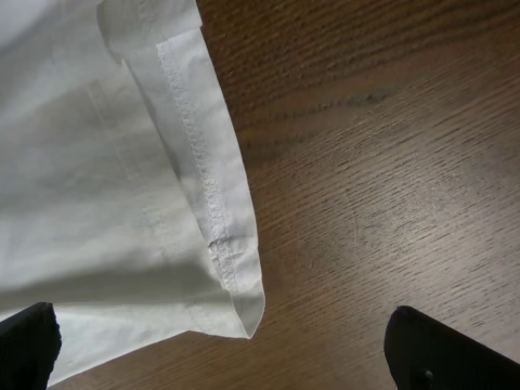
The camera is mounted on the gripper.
the white fabric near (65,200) vertical displacement from end effector boresight, wrist camera - 0.003 m up
camera depth of the white fabric - 0.156 m
